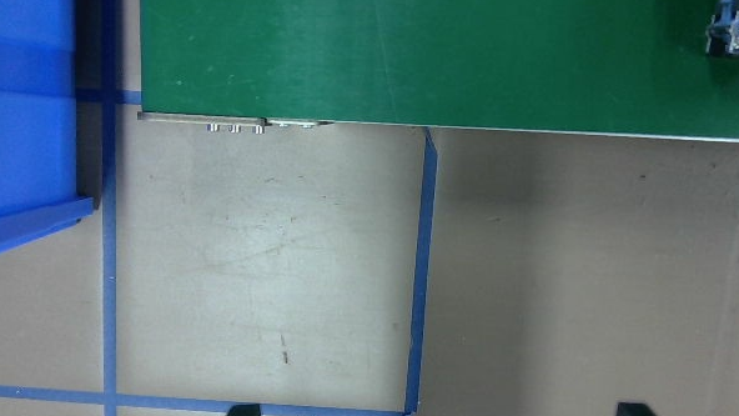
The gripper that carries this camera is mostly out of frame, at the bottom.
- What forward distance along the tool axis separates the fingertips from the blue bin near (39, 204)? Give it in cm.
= 22.6
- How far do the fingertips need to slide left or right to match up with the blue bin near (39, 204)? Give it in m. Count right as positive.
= -0.253
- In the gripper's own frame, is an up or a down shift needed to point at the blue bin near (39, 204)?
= up
